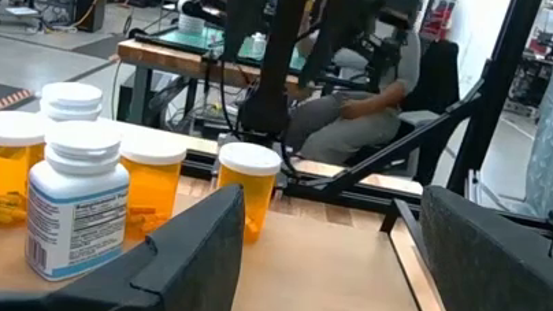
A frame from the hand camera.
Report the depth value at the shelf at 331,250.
~35.8 cm
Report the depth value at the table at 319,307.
~29.0 cm
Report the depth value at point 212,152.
~84.2 cm
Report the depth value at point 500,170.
~349.3 cm
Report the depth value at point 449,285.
~9.1 cm
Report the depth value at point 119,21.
~526.4 cm
